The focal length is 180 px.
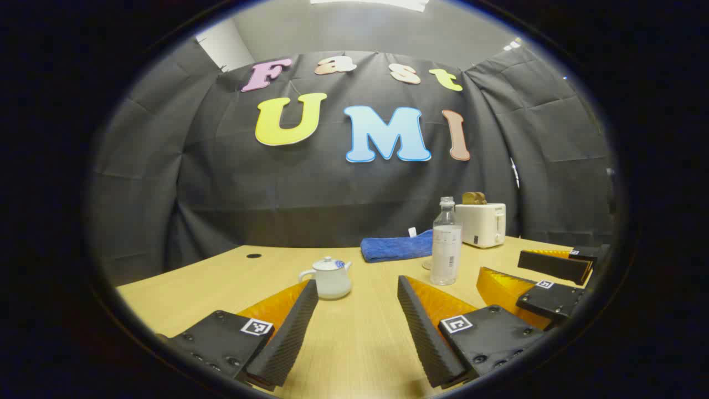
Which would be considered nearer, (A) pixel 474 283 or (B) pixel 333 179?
(A) pixel 474 283

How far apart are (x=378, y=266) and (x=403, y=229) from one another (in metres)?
0.289

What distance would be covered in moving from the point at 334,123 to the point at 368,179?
13.14 inches

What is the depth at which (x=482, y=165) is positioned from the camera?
29.38 inches

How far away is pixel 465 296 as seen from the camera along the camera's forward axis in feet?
0.799

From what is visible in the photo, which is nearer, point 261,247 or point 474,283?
point 474,283

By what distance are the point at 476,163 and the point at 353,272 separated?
0.839m

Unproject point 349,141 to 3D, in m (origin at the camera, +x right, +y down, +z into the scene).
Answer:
(-0.019, -0.311, 0.728)

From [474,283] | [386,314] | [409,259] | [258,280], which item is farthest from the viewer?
[409,259]

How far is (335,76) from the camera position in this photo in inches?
29.04

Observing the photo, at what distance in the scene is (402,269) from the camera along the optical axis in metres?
0.449

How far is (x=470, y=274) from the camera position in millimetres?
330

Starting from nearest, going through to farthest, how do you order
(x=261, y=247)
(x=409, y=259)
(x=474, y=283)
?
(x=474, y=283), (x=409, y=259), (x=261, y=247)

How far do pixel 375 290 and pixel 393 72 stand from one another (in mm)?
1182

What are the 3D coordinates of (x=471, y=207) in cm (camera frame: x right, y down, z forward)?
(44.3, 1.6, 55.9)

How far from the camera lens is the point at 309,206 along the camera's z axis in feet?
2.345

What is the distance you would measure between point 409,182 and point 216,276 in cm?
80.5

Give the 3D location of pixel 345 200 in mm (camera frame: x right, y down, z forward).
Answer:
(-32, -17, 721)

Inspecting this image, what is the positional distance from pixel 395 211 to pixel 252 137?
30.59 inches

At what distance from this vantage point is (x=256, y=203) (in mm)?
703

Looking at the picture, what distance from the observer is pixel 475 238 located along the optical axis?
1.715 ft

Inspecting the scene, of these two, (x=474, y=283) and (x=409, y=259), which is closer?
(x=474, y=283)

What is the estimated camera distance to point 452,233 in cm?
30.6
